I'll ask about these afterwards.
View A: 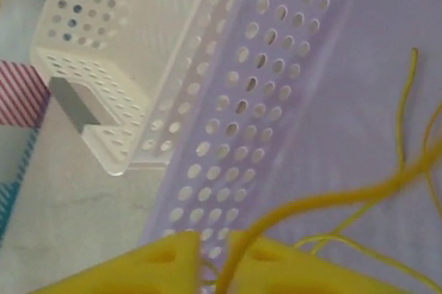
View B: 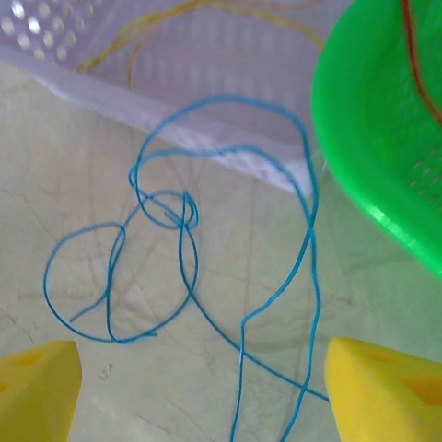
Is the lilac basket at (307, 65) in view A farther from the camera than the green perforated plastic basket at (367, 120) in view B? Yes.
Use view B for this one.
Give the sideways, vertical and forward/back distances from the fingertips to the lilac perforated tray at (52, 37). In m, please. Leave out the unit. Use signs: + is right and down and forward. -0.116, -0.079, 0.253
